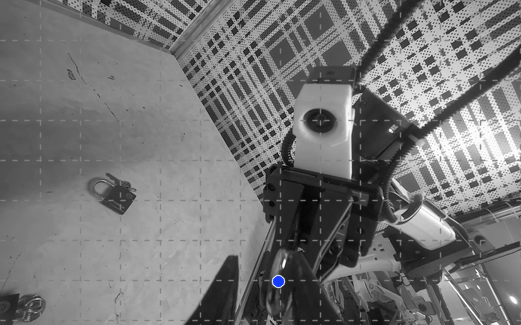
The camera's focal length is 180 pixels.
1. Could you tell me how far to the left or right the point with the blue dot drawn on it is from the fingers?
My estimate is 0.7cm right.
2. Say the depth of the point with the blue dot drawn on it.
It's about 8.5cm away.
